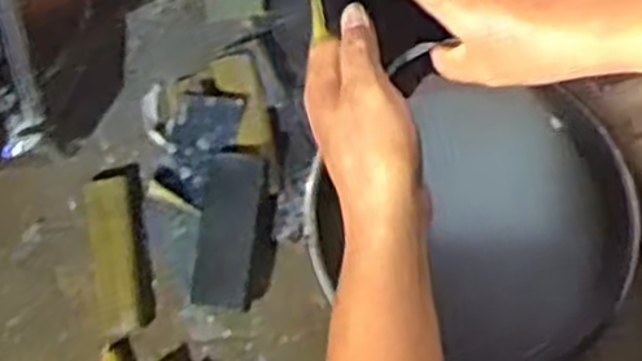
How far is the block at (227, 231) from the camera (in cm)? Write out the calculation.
Endpoints: (247, 153), (227, 309)
Real size: about 14.7 cm
Size in pixels = sqrt((247 - 227)^2 + (309 - 153)^2) = 157 px
Focal length: about 950 px
Depth = focal length * real size / size in pixels = 950 * 14.7 / 157 = 88.9 cm
